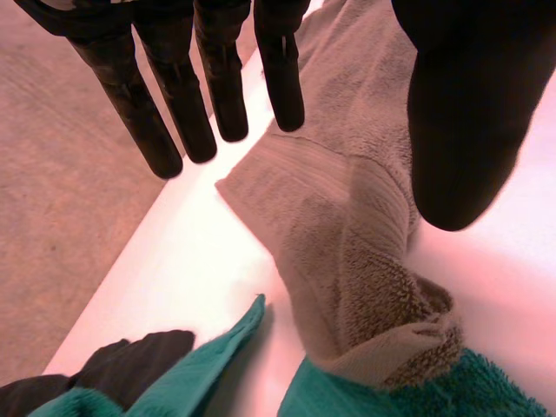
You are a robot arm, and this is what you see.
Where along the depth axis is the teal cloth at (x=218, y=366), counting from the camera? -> Roughly 0.194 m from the viewpoint.
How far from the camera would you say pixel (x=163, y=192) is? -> Estimated at 0.692 m.
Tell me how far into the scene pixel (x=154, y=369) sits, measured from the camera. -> About 0.283 m from the camera.
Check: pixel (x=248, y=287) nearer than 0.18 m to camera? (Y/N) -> N
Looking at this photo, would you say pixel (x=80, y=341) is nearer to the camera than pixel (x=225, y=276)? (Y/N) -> N
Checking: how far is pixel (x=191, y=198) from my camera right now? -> Estimated at 0.548 m.
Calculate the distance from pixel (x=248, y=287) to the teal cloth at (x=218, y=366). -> Around 0.093 m.
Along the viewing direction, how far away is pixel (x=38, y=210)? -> Pixel (x=38, y=210) sits about 0.571 m away.
